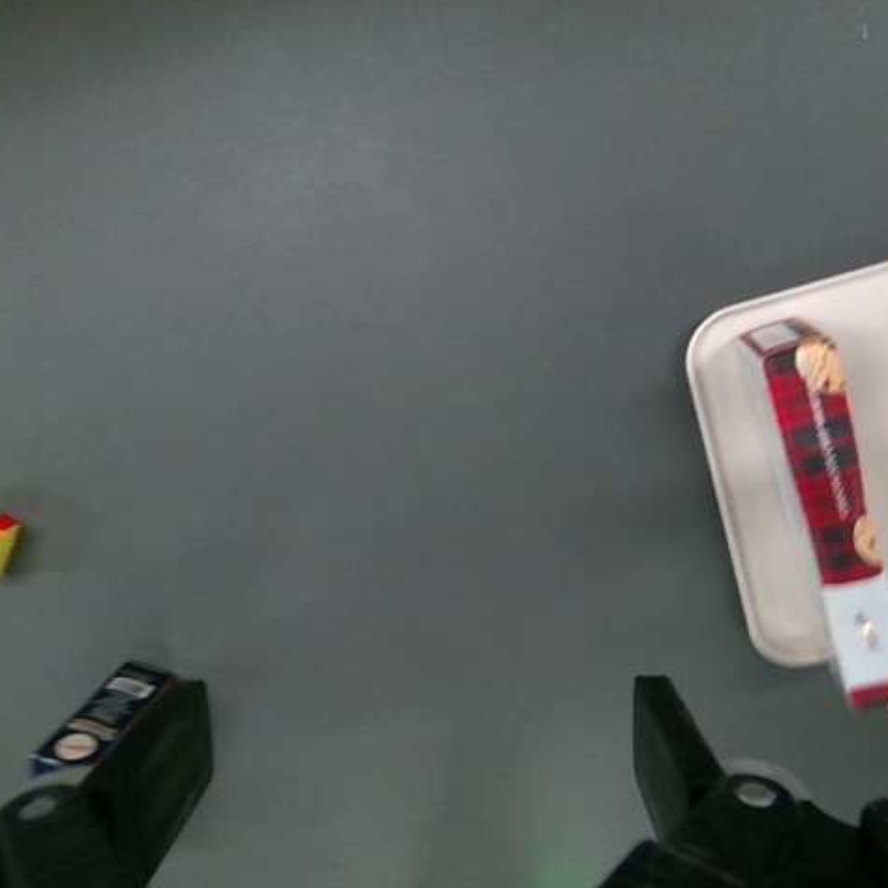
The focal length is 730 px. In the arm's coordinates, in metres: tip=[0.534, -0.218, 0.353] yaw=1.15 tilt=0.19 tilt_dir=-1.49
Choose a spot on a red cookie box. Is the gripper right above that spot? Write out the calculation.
Red cookie box: pixel (825, 496)
Spot straight below the gripper: (532, 395)
Error right in the picture ≈ 0.165 m
Error up in the picture ≈ -0.033 m
Picture right, in the arm's axes = (cos(yaw), sin(yaw)) = (cos(1.15), sin(1.15)) = (0.408, 0.913)
Picture up, in the arm's axes = (-sin(yaw), cos(yaw)) = (-0.913, 0.408)
Move = error right × picture right + error up × picture up = 0.165 × (0.408, 0.913) + (-0.033) × (-0.913, 0.408) = (0.097, 0.137) m
New position = tip + move = (0.534, -0.218) + (0.097, 0.137) = (0.631, -0.081) m
Length of the move = √(0.097² + 0.137²) = 0.168 m
Lined up (within 0.02 m)? 0.168 ≥ 0.02, so no
